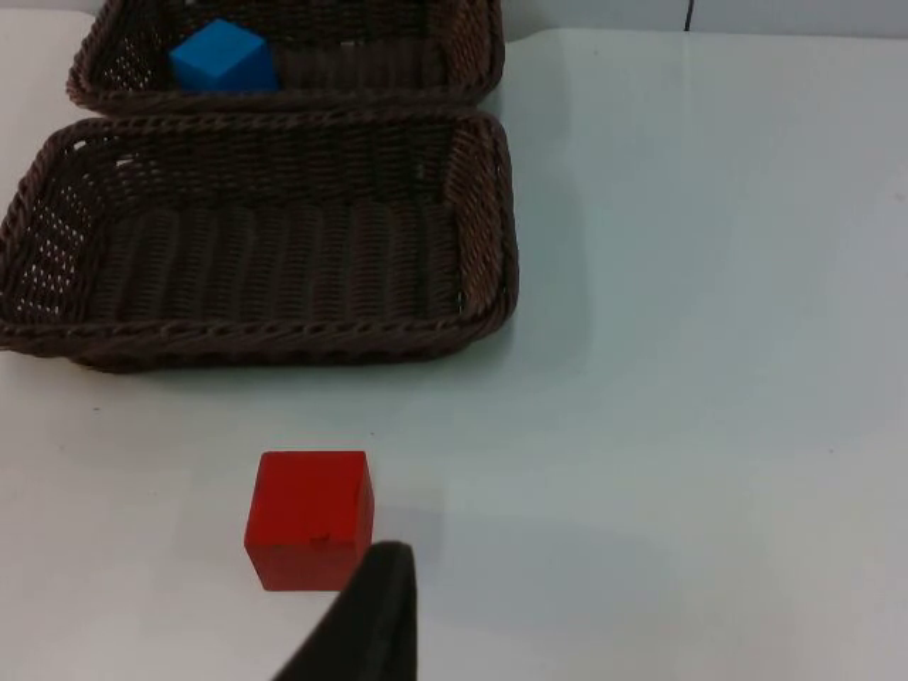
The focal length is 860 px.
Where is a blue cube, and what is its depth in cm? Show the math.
Position in the image: (224, 57)
Opposite edges: (170, 56), (270, 56)
Apparent size = 270 - 170 = 100 px
Actual size ≈ 6.6 cm
Depth = focal length × actual size / apparent size = 860 × 6.6 / 100 = 56.8 cm
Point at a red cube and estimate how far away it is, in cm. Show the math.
Position in the image: (314, 504)
Opposite edges: (308, 453), (308, 589)
Apparent size = 589 - 453 = 136 px
Actual size ≈ 6.4 cm
Depth = focal length × actual size / apparent size = 860 × 6.4 / 136 = 40.5 cm
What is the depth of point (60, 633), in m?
0.405
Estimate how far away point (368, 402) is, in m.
0.481
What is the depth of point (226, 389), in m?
0.492
